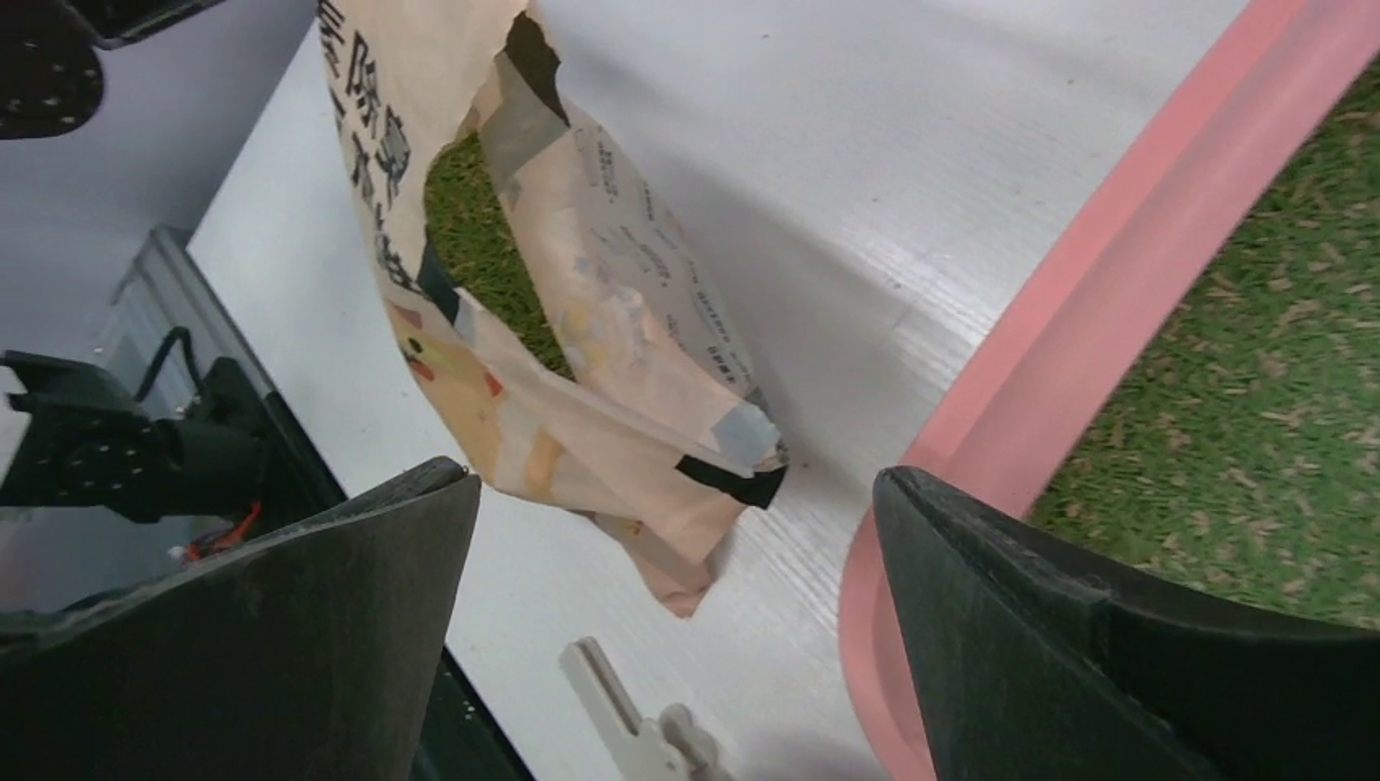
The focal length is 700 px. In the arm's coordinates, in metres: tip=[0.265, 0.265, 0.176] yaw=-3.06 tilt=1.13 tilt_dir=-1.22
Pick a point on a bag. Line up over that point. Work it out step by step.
Bag: at (640, 446)
Going straight down, the gripper lands at: (727, 480)
Error right in the image ≈ -0.022 m
Error up in the image ≈ 0.009 m
Image right, in the arm's axes = (cos(yaw), sin(yaw)) = (cos(-3.06), sin(-3.06)) = (-0.997, -0.082)
Image up, in the arm's axes = (-sin(yaw), cos(yaw)) = (0.082, -0.997)
Move = error right · image right + error up · image up = -0.022 · (-0.997, -0.082) + 0.009 · (0.082, -0.997) = (0.023, -0.007) m
New position = tip + move = (0.265, 0.265) + (0.023, -0.007) = (0.288, 0.258) m
Length of the move = √(0.023² + (-0.007)²) = 0.024 m
Lined up already (within 0.02 m)? 0.024 ≥ 0.02, so no
